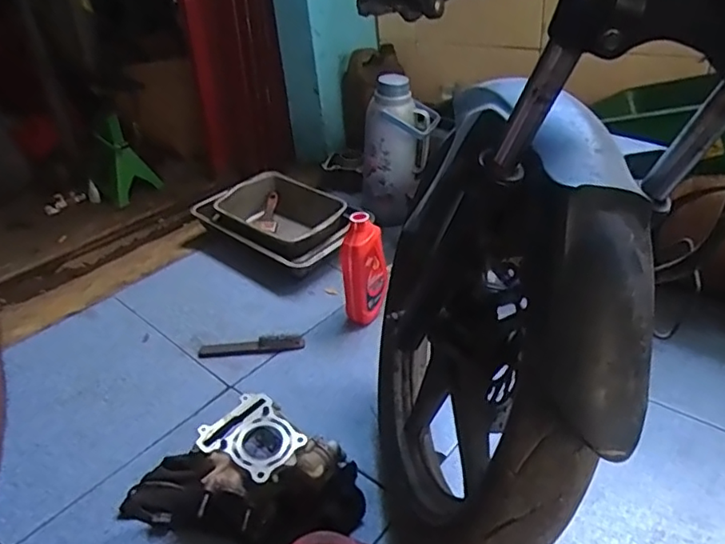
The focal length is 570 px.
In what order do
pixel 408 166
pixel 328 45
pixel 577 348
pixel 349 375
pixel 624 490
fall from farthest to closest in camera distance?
pixel 328 45 > pixel 408 166 > pixel 349 375 > pixel 624 490 > pixel 577 348

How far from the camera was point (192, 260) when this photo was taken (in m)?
1.42

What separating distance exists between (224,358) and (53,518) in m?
0.38

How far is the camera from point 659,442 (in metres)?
0.88

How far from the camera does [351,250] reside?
3.583ft

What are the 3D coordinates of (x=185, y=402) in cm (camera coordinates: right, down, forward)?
(-32.0, 23.5, 103.6)

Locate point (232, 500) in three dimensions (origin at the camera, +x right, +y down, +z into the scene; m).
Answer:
(-0.169, 0.296, 0.746)

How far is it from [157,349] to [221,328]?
13.7 cm

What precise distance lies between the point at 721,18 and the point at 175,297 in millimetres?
1169

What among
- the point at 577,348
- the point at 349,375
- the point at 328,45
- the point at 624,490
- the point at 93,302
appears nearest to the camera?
the point at 577,348

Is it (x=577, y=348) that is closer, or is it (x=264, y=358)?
(x=577, y=348)

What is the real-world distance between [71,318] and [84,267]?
0.47 m

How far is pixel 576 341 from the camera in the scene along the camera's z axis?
0.43m

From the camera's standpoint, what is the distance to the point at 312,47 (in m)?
1.69

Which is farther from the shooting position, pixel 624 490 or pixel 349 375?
pixel 349 375

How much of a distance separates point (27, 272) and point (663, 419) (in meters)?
1.51

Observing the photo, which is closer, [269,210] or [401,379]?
[401,379]

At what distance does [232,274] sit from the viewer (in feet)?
4.45

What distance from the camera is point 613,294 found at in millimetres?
433

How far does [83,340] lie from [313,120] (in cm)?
97.8

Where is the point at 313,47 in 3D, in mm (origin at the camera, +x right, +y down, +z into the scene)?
(-145, -664, 1686)

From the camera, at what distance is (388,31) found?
184.4 cm

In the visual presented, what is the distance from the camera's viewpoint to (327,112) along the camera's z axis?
176.4cm
